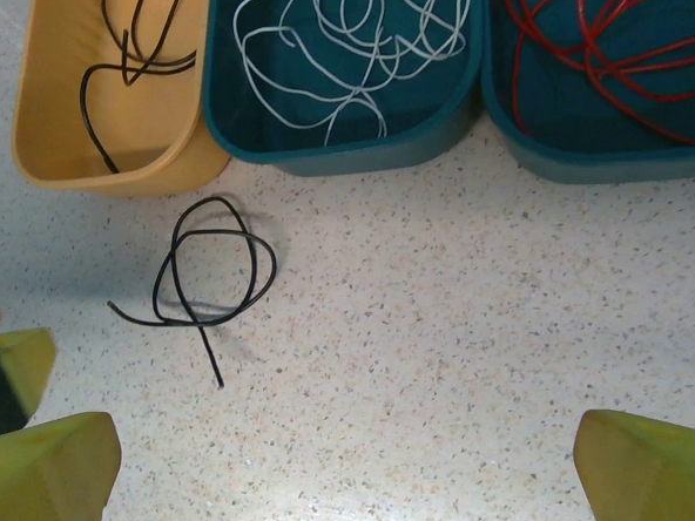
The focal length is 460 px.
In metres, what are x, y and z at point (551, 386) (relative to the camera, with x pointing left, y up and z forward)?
(-0.111, -0.069, 0.250)

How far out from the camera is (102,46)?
392 mm

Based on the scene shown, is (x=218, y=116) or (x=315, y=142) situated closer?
(x=218, y=116)

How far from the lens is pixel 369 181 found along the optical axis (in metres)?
0.305

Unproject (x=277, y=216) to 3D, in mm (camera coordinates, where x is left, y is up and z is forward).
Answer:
(49, 31, 322)

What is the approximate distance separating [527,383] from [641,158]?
0.419ft

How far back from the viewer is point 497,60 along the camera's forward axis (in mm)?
271

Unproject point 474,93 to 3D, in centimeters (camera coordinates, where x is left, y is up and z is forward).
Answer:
(-6.8, 9.0, 24.8)

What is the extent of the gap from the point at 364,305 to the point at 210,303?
114 mm

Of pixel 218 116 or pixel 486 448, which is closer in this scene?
pixel 486 448

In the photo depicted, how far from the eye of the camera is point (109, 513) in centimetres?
32.2

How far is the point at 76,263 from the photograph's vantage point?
14.72 inches

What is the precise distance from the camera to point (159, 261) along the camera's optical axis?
13.71 inches

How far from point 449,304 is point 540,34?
0.170 meters

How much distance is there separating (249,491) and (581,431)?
0.256 meters

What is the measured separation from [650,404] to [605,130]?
0.492 feet

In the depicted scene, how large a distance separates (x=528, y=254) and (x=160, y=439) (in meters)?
0.276

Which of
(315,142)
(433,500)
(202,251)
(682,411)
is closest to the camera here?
(682,411)

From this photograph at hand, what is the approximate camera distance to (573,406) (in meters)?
0.246

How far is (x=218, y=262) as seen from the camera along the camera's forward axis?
331mm

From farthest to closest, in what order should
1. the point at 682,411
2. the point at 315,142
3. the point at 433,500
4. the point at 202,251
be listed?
the point at 202,251 → the point at 315,142 → the point at 433,500 → the point at 682,411

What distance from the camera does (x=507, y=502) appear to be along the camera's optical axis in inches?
9.71

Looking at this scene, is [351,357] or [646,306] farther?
[351,357]
